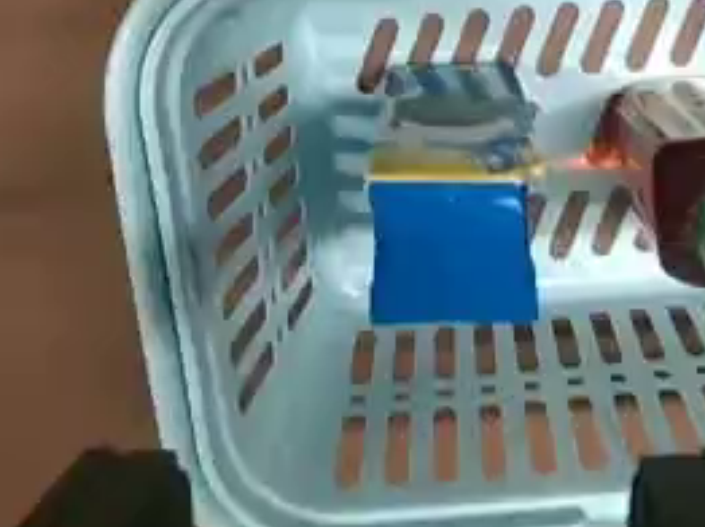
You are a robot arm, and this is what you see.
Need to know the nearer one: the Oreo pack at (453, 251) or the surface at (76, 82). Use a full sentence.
From the camera's viewpoint, the closer of the Oreo pack at (453, 251) and the surface at (76, 82) is the Oreo pack at (453, 251).
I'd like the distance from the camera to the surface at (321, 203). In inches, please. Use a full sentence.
The distance between the lens and the surface at (321, 203) is 20.5 in.
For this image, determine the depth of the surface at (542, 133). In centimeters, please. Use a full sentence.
From where the picture was taken, the surface at (542, 133) is about 50.7 cm away.
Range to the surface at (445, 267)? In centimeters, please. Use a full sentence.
Relative to the camera, the surface at (445, 267) sits at a depth of 34.2 cm.
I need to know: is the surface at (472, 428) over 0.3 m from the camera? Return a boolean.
true
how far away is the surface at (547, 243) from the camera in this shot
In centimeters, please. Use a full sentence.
Looking through the camera, the surface at (547, 243) is about 52.6 cm away.
